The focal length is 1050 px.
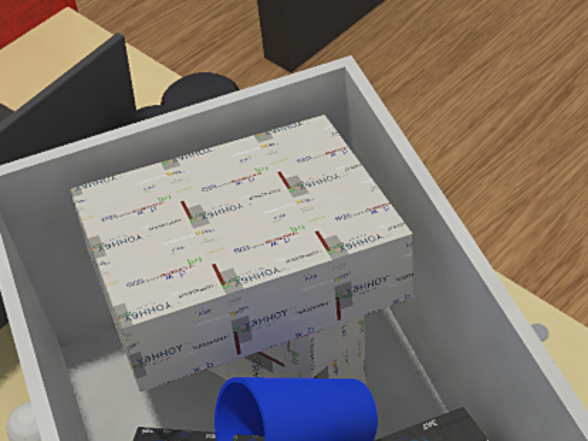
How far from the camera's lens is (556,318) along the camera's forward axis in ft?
2.979

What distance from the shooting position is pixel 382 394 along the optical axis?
868 mm

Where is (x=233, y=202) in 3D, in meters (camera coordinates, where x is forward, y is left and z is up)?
(0.736, 0.042, 0.013)

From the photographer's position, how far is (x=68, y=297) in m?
0.881

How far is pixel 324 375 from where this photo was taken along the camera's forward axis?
76.4 cm

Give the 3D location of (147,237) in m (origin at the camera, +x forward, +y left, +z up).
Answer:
(0.715, 0.100, -0.012)

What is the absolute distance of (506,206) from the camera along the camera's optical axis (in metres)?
1.994

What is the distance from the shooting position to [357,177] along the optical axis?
29.33 inches

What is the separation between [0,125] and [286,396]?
322mm

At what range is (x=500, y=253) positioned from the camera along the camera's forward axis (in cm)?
192.1

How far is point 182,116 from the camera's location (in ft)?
2.585

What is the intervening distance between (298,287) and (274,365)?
11.4 cm

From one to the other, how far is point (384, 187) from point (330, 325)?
0.146 metres
